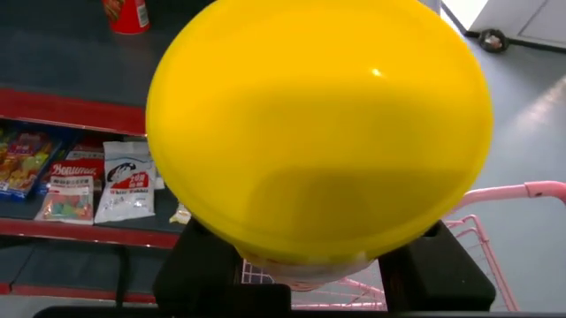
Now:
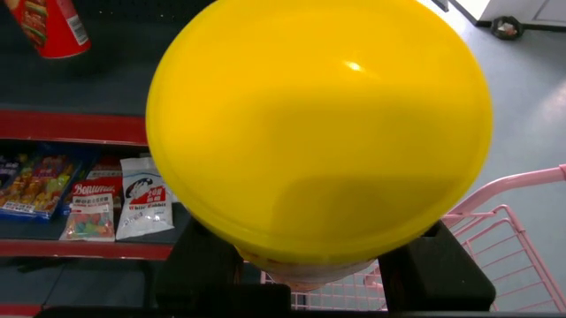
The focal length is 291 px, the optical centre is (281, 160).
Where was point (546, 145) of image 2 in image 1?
[517, 157]
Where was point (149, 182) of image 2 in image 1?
[132, 167]
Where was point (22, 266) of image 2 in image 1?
out of view
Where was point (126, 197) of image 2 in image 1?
[108, 181]
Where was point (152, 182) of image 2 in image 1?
[135, 167]
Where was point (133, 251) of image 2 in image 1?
[111, 235]
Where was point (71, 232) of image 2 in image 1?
[47, 213]
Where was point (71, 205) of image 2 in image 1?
[48, 185]
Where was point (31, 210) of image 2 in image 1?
[5, 188]
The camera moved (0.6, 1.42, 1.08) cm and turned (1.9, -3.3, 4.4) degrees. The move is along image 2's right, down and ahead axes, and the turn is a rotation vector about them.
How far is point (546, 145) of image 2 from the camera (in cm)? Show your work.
Match in image 1: (517, 157)
Lens distortion: small
Without the rotation = (517, 157) rotated by (-1.9, 3.3, -4.4) degrees = (545, 147)
Parallax in y = 147 - 145 = 2 px, too small to triangulate
Depth ≈ 186.4 cm
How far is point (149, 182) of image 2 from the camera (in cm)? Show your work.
Match in image 1: (132, 167)
Lens distortion: small
Without the rotation = (132, 167) rotated by (-1.9, 3.3, -4.4) degrees = (154, 187)
Parallax in x = 154 - 149 = 5 px, too small to triangulate
Depth ≈ 75.9 cm
